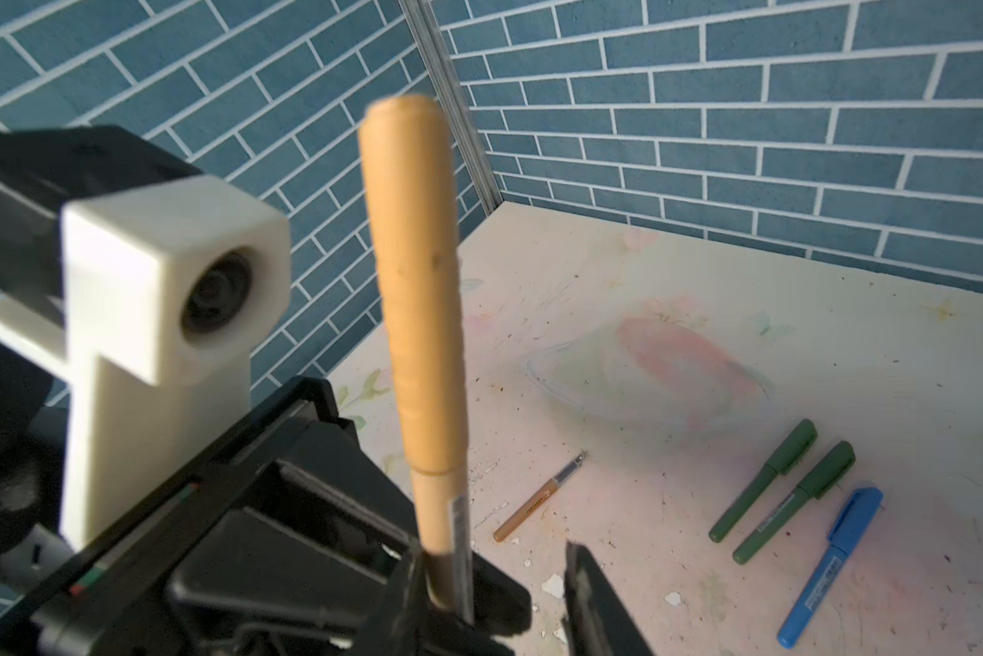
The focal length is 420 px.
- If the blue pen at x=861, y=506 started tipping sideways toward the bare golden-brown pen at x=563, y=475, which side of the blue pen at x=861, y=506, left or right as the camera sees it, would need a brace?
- left
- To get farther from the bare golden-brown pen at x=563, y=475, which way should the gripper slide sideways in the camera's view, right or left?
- left
